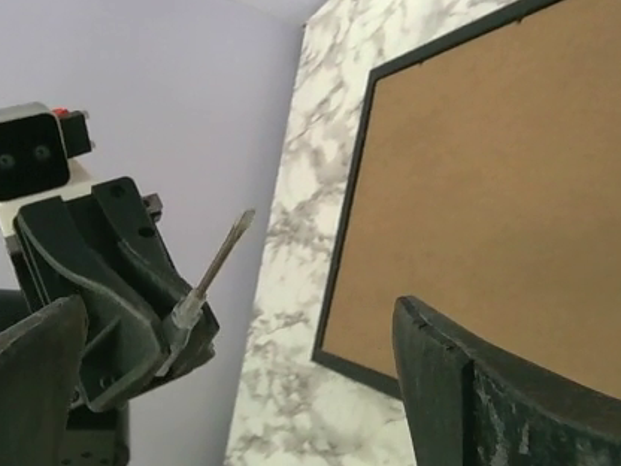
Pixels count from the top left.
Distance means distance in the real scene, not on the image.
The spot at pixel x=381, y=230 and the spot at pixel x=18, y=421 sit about 0.504 m from each other.
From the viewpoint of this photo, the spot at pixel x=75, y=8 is 0.836 m away.
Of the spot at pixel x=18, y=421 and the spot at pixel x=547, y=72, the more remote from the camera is the spot at pixel x=547, y=72.
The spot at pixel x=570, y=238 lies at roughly 0.390 m from the camera.
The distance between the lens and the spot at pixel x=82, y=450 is 0.349 m.
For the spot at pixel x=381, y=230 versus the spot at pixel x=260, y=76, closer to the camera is the spot at pixel x=381, y=230.
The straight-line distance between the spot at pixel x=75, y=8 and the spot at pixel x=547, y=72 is 0.687 m.
